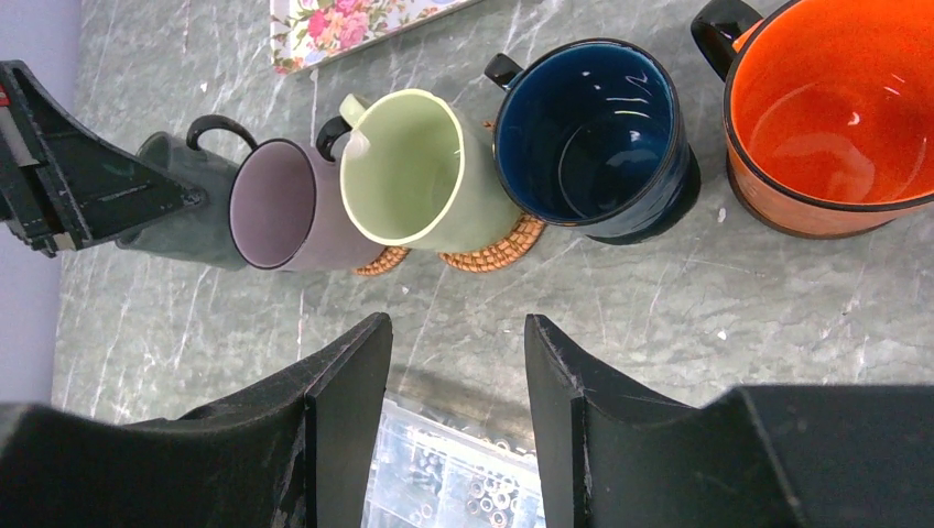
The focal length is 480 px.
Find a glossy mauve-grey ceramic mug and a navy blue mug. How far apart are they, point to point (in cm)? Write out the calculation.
Glossy mauve-grey ceramic mug: pixel (277, 176), depth ~ 34.5 cm
Navy blue mug: pixel (592, 149), depth ~ 30.0 cm
Gap across the image ~ 21.7 cm
Depth gap = 34.5 - 30.0 = 4.5 cm
Distance = sqrt(gap across the image**2 + depth gap**2) = sqrt(21.7**2 + 4.5**2) = 22.2 cm
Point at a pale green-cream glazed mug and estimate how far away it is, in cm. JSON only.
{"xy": [426, 200], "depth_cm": 34.6}
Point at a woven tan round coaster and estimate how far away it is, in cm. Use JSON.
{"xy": [390, 257], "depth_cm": 38.0}
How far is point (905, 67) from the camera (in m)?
0.196
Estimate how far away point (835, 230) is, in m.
0.219
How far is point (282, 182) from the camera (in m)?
0.351
